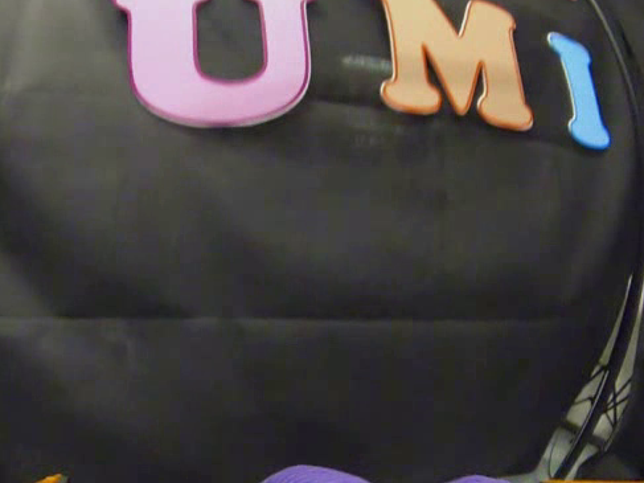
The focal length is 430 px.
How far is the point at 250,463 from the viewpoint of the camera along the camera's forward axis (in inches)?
21.65

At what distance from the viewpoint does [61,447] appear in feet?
1.46

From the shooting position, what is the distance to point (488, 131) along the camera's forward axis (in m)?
0.64

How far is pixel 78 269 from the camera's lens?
17.93 inches

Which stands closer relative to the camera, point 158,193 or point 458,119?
point 158,193

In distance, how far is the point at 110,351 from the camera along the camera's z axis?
468 millimetres

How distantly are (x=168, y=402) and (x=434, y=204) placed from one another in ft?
1.61

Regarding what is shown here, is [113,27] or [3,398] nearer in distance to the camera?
[3,398]

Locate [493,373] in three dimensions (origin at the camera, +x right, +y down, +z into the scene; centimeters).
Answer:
(29.5, 22.1, 62.1)

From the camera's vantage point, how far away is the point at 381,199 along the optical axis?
587 millimetres

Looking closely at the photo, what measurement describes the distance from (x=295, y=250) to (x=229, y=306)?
0.387 ft

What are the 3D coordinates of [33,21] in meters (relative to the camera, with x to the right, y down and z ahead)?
(-0.363, -0.383, 0.427)

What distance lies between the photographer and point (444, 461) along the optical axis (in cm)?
60.4

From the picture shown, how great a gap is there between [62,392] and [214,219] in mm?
334

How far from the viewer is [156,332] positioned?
0.49 meters

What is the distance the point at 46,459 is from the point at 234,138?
586mm

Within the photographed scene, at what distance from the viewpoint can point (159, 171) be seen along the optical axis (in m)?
0.49

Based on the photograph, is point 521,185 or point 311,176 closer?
point 311,176

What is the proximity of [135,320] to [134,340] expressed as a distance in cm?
3.0

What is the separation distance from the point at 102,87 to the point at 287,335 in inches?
17.58

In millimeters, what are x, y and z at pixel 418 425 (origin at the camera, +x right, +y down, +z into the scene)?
(172, 311, 601)
